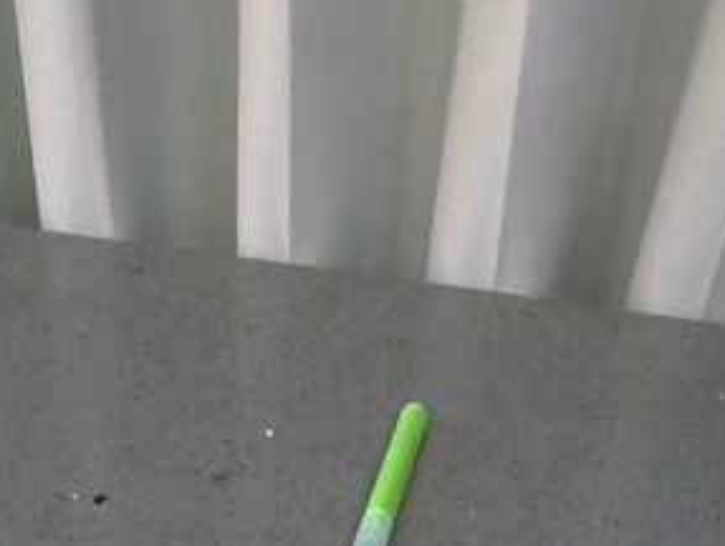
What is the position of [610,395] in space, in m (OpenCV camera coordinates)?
(0.151, 0.076, 0.627)

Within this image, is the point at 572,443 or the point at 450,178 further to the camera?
the point at 450,178

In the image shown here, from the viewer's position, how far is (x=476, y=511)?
1.696ft

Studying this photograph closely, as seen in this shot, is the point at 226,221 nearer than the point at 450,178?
No

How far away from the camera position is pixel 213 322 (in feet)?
2.203

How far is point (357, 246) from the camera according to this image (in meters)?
0.764

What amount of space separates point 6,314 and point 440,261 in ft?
1.013

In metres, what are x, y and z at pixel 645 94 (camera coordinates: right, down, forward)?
(0.185, -0.116, 0.686)

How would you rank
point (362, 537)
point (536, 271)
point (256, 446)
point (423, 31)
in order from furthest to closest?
point (536, 271), point (423, 31), point (256, 446), point (362, 537)

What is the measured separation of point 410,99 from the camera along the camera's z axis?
2.338 feet

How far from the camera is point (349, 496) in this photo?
20.51 inches

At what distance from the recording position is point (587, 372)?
0.649 meters

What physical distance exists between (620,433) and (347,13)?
316 millimetres

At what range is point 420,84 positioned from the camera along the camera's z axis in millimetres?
703

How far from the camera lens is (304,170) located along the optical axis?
71.0 centimetres

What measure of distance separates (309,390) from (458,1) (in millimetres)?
264

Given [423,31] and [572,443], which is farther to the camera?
[423,31]

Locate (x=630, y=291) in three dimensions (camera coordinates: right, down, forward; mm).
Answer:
(193, 15, 745)

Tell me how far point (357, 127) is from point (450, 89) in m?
0.071

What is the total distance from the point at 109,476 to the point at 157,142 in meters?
0.316

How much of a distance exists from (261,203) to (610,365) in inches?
10.50

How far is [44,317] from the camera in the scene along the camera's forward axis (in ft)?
2.175

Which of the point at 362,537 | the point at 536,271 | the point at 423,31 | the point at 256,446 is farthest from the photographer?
the point at 536,271
